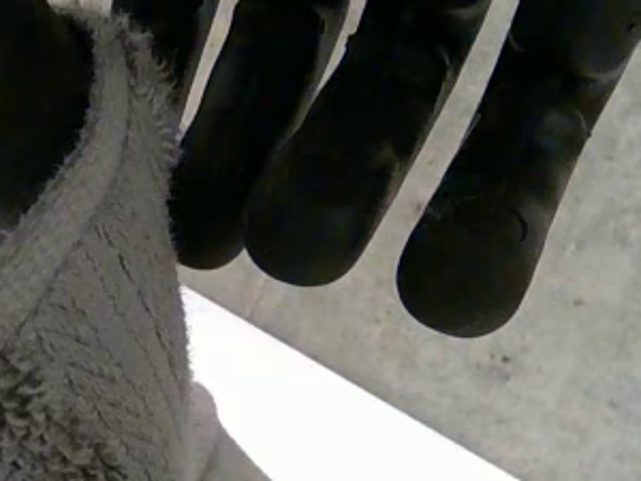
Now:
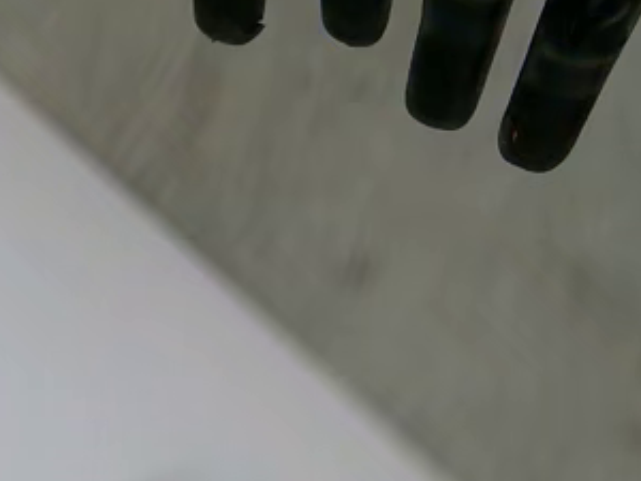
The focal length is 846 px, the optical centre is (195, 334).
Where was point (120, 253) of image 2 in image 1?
[287, 395]
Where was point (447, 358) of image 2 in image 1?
[602, 432]
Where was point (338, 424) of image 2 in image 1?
out of view
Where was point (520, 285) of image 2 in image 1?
out of view
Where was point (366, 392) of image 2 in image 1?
[530, 475]
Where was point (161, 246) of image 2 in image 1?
[314, 379]
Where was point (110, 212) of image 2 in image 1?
[264, 358]
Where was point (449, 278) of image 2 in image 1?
[588, 361]
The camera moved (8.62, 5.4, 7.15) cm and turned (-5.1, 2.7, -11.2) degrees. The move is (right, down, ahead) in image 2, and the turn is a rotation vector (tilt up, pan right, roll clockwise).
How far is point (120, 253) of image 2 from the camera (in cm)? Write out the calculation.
Match in image 1: (287, 395)
Lens distortion: small
Corrected for the turn = (287, 395) rotated by (5.1, -2.7, 11.2) degrees = (241, 333)
Shift in x = 241 - 120 = 121 px
Pixels from centre = 241 - 195 = 46 px
Depth = (focal length * move right - pixels from centre * move ahead) / shift = (846 * 8.62 - 46 * 7.15) / 121 = (7292.52 - 328.9) / 121 = 6963.62 / 121 = 57.6 cm
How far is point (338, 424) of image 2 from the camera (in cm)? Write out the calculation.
Match in image 1: out of view, so can't triangulate
Estimated depth: about 55.4 cm
